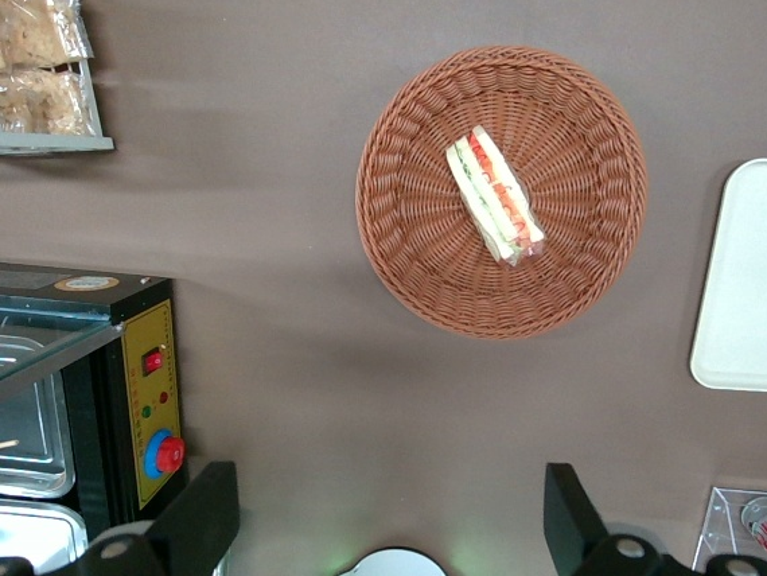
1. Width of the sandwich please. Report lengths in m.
0.056 m
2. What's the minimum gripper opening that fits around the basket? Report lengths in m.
0.291 m
